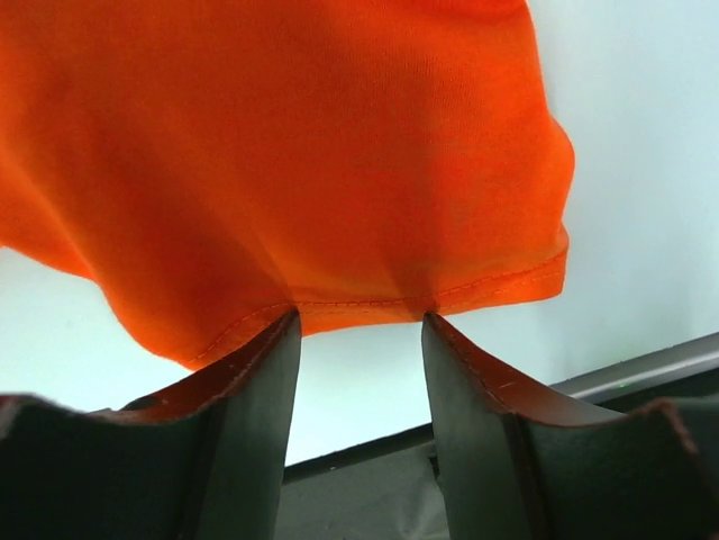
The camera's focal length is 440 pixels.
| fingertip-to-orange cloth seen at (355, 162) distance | 0.059 m |
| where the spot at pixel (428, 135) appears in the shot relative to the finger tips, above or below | above |
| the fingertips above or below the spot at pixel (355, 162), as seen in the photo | below |
